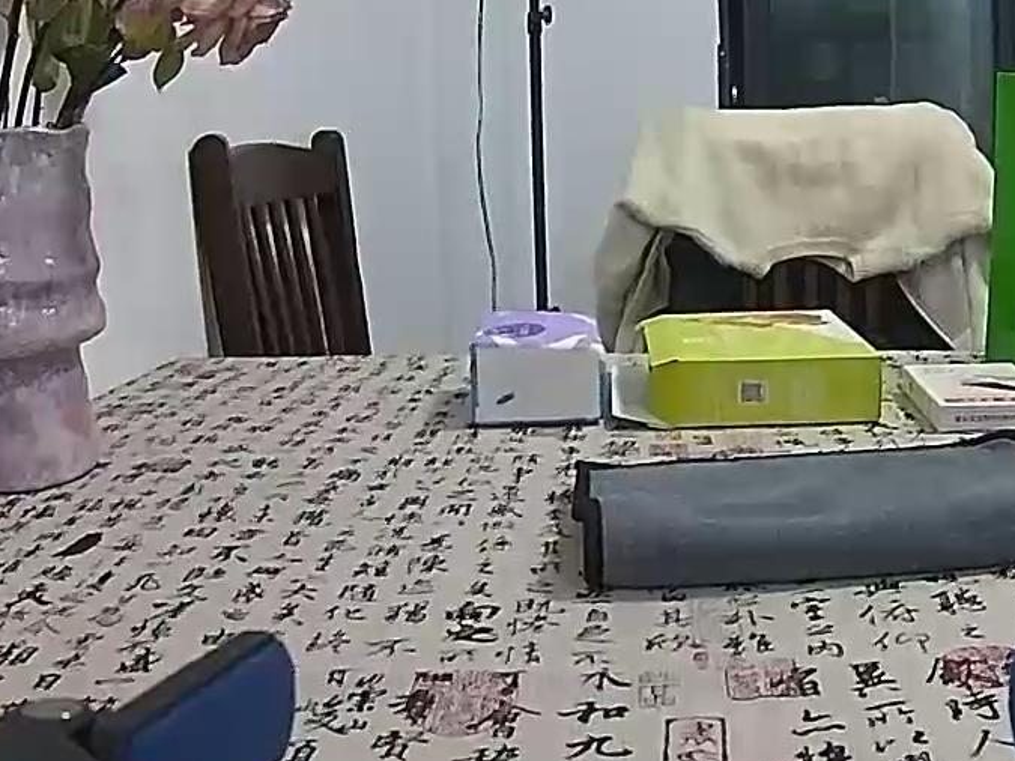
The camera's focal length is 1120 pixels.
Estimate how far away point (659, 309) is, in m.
1.695
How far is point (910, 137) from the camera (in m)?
1.670
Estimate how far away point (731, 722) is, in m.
0.385
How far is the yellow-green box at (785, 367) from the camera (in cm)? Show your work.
Physical size ≈ 16.1 cm
Opposite edges: (650, 369), (880, 366)
Size in the image = sqrt((880 - 650)^2 + (369 - 366)^2) = 230 px
Distance = focal length * physical size / size in the image = 1120 * 16.1 / 230 = 78.4 cm
